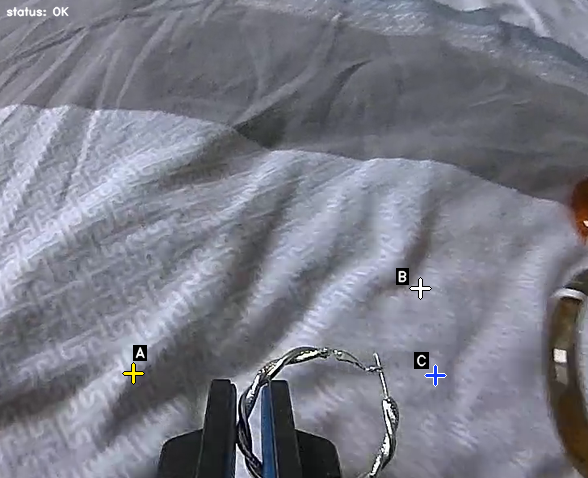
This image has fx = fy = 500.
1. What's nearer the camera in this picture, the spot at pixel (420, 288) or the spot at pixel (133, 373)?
The spot at pixel (133, 373) is in front.
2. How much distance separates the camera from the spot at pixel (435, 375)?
164 millimetres, roughly.
